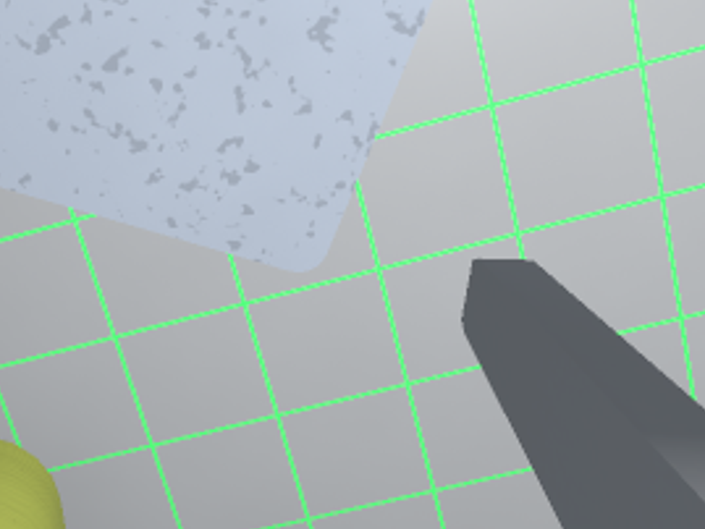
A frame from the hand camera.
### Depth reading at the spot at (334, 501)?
The spot at (334, 501) sits about 19.5 in away.

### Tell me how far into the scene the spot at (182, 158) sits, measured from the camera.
The spot at (182, 158) sits about 16.3 in away.

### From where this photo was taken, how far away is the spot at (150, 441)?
About 18.4 in from the camera.

